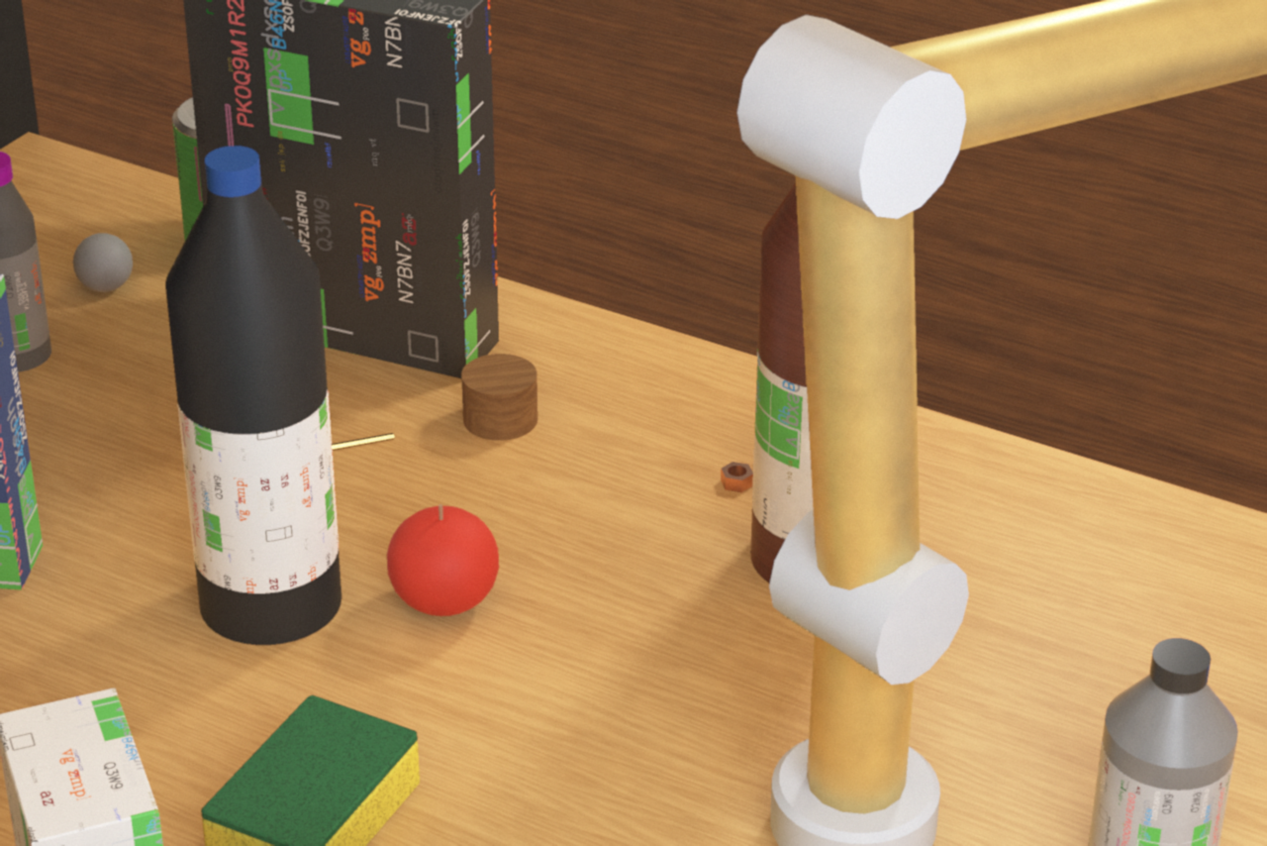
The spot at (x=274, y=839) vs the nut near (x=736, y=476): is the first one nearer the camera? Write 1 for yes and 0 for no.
1
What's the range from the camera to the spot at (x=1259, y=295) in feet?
12.2
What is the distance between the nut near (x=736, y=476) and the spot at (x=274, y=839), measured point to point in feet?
1.5
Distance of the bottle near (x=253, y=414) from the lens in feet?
5.1
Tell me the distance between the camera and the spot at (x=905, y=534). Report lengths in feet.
4.5
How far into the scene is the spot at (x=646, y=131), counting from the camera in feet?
13.5
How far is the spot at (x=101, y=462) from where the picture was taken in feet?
6.0
